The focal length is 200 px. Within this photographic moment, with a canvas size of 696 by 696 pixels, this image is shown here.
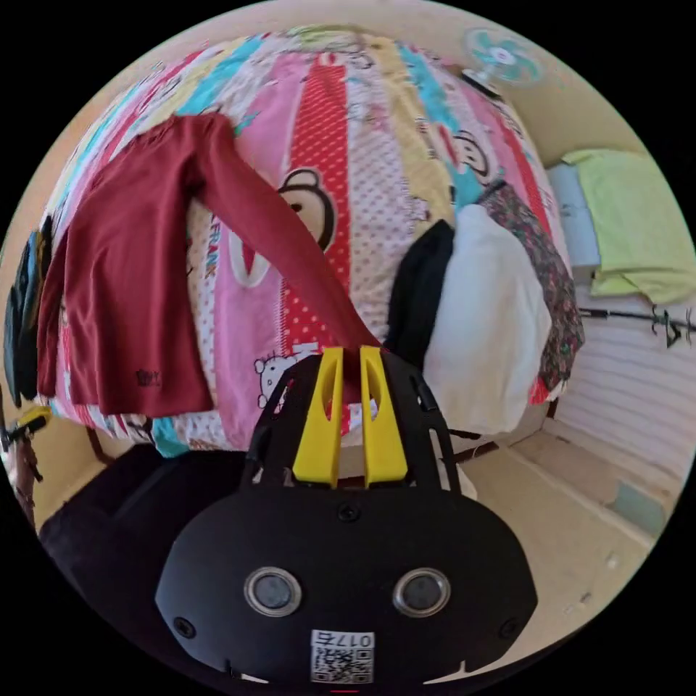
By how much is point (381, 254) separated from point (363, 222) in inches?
2.59

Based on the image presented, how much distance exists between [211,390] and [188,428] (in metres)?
0.109

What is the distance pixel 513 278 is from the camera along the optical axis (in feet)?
0.805

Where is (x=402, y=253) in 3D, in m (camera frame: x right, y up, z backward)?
(0.102, 0.188, -0.343)

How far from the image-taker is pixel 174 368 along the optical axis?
27.7 centimetres

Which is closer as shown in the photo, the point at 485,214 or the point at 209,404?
the point at 485,214

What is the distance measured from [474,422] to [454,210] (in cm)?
43.0

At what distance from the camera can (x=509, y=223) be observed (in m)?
0.346

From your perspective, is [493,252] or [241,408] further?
[241,408]

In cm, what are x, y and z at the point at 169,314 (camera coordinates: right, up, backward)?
(-30.0, 6.7, -25.9)

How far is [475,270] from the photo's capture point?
0.805 ft

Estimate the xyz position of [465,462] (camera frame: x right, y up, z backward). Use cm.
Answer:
(89.6, -82.4, -125.9)

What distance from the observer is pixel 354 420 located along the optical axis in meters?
0.362

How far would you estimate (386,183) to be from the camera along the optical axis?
1.008ft

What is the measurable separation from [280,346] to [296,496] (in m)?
0.293

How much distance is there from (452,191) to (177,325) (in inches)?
24.35

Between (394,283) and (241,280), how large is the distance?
10.49 inches

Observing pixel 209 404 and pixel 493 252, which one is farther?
pixel 209 404

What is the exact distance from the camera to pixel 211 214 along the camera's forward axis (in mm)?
267

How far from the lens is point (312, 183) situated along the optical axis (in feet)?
0.932

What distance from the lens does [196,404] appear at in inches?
11.49
